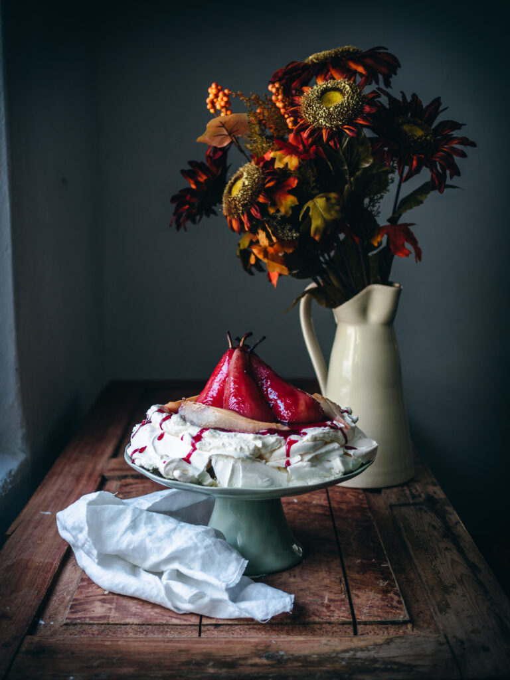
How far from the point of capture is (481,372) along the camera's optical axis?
1849 millimetres

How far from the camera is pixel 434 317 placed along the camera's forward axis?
1829 millimetres

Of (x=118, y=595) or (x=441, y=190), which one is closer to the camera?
(x=118, y=595)

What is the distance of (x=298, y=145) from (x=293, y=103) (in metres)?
0.10

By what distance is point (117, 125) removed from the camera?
69.6 inches

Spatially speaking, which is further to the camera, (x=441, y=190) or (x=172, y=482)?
(x=441, y=190)

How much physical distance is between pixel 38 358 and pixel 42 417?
0.41ft

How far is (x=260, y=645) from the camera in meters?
0.65

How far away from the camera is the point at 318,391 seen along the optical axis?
1.61 metres

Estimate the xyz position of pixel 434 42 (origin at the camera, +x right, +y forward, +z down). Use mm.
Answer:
(502, 1710, -831)

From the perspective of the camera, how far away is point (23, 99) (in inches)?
45.3

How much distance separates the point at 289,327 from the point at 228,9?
919mm

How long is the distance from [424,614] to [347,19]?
62.4 inches

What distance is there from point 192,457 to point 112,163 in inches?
51.2

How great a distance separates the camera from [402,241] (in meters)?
0.94

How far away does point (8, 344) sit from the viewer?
1103 millimetres

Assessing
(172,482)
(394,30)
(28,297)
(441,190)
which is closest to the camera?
(172,482)

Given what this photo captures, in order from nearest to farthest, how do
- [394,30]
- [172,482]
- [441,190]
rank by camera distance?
[172,482] → [441,190] → [394,30]

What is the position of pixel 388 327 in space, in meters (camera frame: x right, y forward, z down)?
(0.23, 1.06, -0.02)

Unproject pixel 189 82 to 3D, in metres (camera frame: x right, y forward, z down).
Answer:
(-0.19, 1.74, -0.73)

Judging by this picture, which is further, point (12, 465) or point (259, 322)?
point (259, 322)

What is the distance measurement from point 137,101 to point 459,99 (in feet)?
3.00

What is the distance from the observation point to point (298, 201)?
94 cm
